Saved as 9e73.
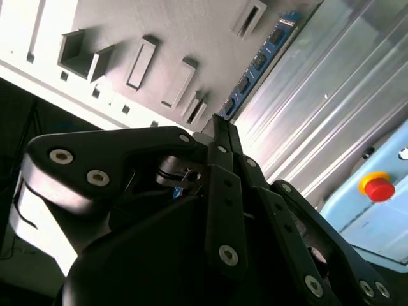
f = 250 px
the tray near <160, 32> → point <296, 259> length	25.2 centimeters.
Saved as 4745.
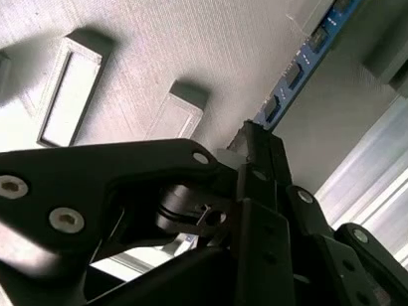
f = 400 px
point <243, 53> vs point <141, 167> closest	Point <141, 167>.
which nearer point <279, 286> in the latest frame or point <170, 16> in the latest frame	Point <279, 286> in the latest frame.
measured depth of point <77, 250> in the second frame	7.1 centimeters.
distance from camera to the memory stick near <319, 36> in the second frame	14.5 centimeters.
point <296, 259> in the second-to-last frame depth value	7.4 centimeters.
